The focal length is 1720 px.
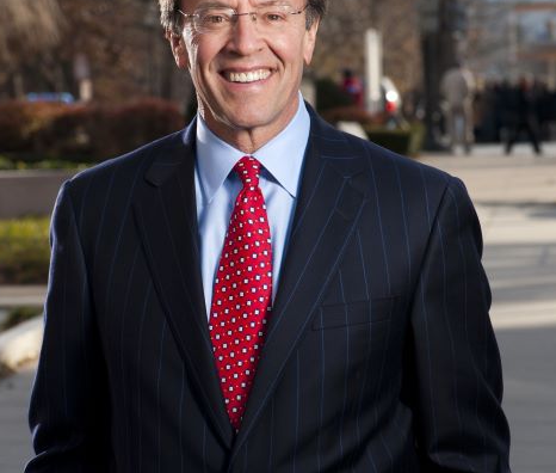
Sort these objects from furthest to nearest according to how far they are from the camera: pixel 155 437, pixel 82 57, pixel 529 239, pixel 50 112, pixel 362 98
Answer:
pixel 362 98 > pixel 82 57 > pixel 50 112 > pixel 529 239 > pixel 155 437

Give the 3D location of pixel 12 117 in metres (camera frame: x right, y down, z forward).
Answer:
(-4.29, -1.92, 27.69)

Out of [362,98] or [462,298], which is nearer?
[462,298]

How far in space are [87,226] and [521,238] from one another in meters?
14.7

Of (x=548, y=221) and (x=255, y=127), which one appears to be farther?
(x=548, y=221)

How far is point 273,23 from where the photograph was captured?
2967 mm

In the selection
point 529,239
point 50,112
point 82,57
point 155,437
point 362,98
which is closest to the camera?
point 155,437

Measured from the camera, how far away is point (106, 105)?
26977 millimetres

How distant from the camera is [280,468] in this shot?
2.82 metres

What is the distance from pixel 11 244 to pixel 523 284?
515 cm

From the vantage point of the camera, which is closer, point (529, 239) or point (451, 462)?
point (451, 462)

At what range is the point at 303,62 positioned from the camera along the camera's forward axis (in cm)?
309

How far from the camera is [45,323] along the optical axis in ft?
10.1

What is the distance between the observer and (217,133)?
3044 mm

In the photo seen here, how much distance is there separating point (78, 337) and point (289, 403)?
0.44 metres

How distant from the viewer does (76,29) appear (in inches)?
1575

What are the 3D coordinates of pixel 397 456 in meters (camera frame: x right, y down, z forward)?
(0.20, 0.37, 2.94)

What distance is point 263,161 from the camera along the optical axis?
3004 mm

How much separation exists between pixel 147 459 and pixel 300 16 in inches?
32.0

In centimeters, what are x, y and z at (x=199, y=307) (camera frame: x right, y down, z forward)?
(-13, 12, 290)

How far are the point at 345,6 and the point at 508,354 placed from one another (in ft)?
158

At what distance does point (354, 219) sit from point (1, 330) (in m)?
8.98

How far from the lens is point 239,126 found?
2970mm
